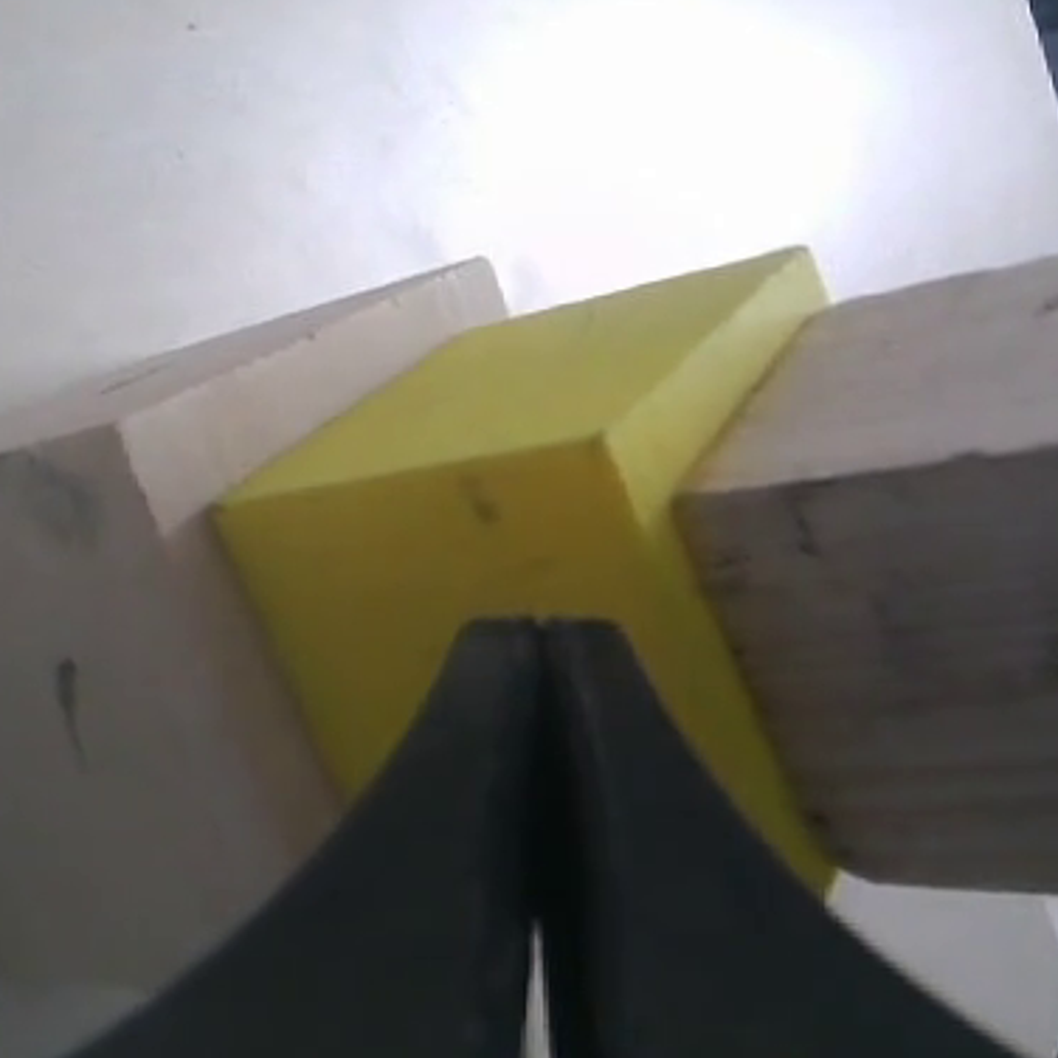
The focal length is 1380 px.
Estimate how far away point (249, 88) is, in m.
0.303
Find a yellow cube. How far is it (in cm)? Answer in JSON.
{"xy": [507, 474], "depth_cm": 14.5}
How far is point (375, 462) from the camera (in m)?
0.161
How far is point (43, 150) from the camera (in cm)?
25.8
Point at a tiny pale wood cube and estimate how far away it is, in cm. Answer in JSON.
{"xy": [966, 527], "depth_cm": 12.4}
